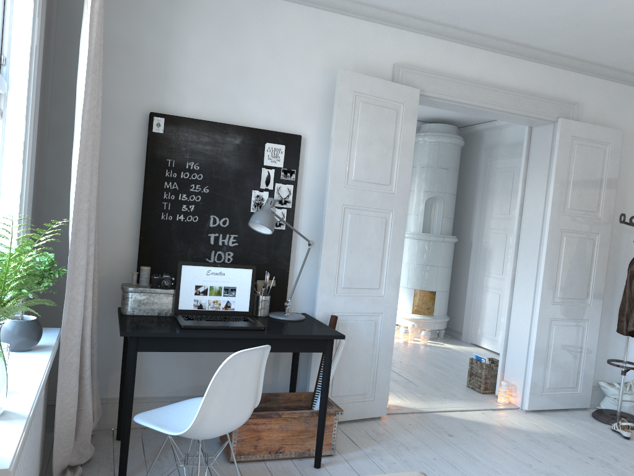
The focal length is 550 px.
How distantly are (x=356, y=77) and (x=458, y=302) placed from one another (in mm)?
4533

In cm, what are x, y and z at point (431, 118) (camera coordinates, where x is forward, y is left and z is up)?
(700, -146, 166)

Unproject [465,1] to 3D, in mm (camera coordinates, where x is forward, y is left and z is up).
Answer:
(3438, -929, 1542)

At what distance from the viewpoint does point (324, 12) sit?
362cm

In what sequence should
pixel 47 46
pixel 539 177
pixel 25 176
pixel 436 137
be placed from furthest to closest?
pixel 436 137, pixel 539 177, pixel 47 46, pixel 25 176

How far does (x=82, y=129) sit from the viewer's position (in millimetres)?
2320

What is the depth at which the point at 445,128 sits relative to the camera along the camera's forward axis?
22.8 feet

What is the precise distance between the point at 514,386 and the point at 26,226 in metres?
3.84

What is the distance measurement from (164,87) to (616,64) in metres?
3.47

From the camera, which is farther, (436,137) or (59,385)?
(436,137)

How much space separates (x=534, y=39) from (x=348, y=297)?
231 cm

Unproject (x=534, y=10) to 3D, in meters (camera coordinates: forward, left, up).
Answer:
(3.48, -1.38, 1.50)

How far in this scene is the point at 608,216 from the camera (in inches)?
179

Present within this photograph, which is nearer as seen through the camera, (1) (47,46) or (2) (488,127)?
(1) (47,46)

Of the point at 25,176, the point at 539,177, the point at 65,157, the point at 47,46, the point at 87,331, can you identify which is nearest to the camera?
the point at 25,176

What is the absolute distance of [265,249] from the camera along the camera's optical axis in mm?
3541

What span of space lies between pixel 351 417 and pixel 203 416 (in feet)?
5.93

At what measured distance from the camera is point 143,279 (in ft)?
10.1

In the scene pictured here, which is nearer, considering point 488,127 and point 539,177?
point 539,177

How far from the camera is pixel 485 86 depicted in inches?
160

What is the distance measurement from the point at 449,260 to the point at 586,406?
272 cm

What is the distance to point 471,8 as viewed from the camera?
3.53m

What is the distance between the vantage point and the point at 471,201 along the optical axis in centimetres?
727
